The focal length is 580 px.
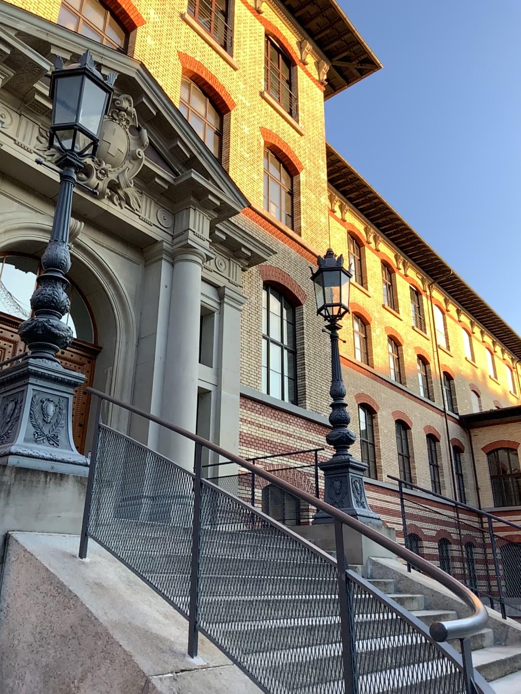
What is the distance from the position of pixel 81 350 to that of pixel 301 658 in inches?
119

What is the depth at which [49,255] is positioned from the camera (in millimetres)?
4590

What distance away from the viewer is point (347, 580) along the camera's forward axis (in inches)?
80.4

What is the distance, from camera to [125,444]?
11.4 ft

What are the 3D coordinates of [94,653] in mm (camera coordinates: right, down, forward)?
(-753, 1438, 2641)

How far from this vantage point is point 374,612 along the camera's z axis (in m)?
1.90

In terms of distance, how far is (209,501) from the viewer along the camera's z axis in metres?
2.79

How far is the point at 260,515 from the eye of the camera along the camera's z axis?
2490mm

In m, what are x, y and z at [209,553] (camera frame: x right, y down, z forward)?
(-0.24, 1.01, 2.72)

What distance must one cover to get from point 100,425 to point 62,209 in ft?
6.71

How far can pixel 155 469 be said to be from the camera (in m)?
3.17

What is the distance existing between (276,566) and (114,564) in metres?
1.35

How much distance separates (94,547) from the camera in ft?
11.3

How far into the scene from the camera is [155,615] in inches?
112

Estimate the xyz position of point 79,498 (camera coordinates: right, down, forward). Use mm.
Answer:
(-1192, 1051, 3805)
